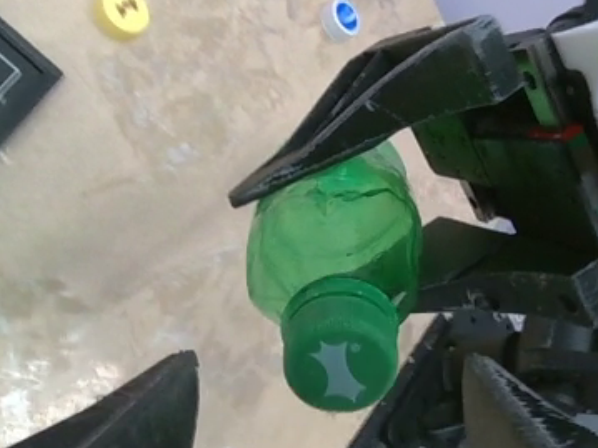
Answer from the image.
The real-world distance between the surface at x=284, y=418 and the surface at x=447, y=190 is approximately 0.280 m.
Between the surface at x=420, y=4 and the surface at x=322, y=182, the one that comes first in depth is the surface at x=322, y=182.
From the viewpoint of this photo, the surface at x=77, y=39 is 0.380 m away.
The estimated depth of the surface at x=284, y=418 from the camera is 0.414 m.
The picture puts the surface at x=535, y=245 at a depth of 0.215 m.
